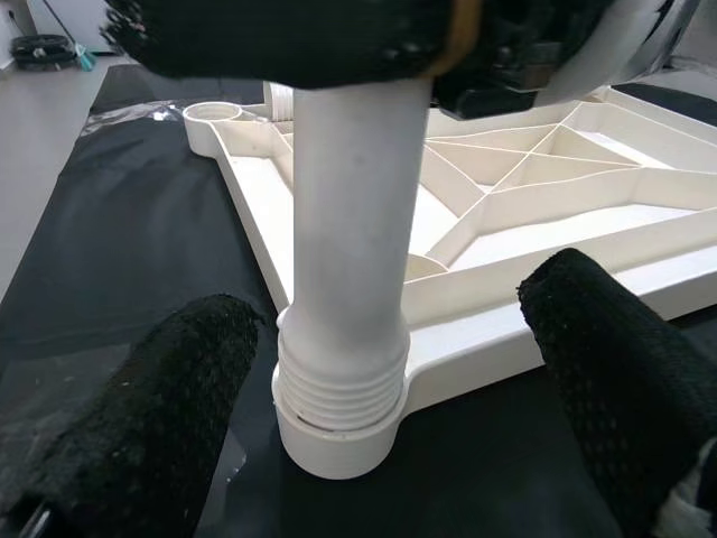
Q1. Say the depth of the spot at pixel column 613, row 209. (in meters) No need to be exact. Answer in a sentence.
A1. The distance from the camera to the spot at pixel column 613, row 209 is 0.36 m.

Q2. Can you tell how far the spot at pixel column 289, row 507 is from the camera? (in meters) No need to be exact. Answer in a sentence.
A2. The spot at pixel column 289, row 507 has a depth from the camera of 0.18 m.

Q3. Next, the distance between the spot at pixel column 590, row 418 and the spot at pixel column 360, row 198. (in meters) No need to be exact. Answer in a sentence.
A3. In the real scene, the spot at pixel column 590, row 418 and the spot at pixel column 360, row 198 are separated by 0.06 m, point to point.

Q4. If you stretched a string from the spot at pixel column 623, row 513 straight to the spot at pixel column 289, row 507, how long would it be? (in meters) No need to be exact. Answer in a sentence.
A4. As the crow flies, the spot at pixel column 623, row 513 to the spot at pixel column 289, row 507 is 0.14 m.

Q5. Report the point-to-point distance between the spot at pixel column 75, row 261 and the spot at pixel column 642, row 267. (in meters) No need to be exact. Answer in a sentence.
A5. Measured point to point, the spot at pixel column 75, row 261 and the spot at pixel column 642, row 267 are 0.34 m apart.

